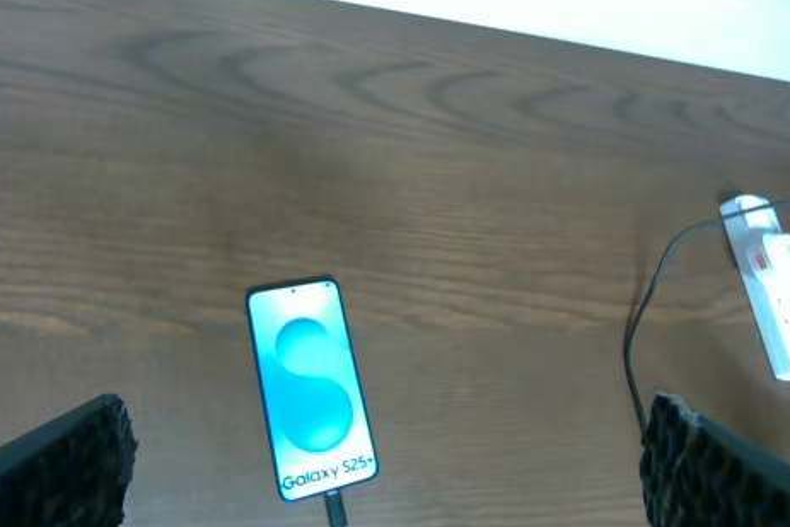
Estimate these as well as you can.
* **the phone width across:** 73 millimeters
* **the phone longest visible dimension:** 159 millimeters
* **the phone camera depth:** 423 millimeters
